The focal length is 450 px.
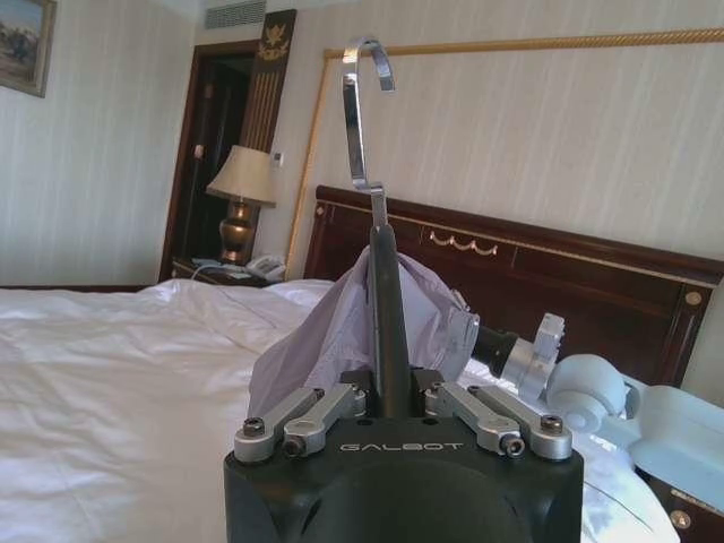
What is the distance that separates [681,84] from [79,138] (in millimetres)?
3597

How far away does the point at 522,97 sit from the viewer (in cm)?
199.4

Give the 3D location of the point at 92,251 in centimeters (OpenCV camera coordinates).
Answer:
(-212.4, -20.5, 344.8)

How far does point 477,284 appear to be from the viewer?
2070 millimetres

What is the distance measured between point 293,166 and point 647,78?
1950 mm

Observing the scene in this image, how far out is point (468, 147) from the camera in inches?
84.60

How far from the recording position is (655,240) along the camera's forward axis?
1.681 meters

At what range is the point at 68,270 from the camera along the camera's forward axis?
3352 mm

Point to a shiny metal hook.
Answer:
(354,119)

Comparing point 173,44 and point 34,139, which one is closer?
point 34,139

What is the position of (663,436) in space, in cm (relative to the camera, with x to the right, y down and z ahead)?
(34.7, 18.4, 51.3)

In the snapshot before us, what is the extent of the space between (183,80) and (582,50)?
306.6cm

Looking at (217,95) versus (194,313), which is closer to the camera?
(194,313)

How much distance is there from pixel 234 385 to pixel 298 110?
221.0 centimetres

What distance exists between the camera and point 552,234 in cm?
184.6

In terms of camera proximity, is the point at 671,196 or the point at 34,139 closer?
the point at 671,196

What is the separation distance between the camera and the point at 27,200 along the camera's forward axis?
3049 mm

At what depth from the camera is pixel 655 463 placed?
1.712 feet
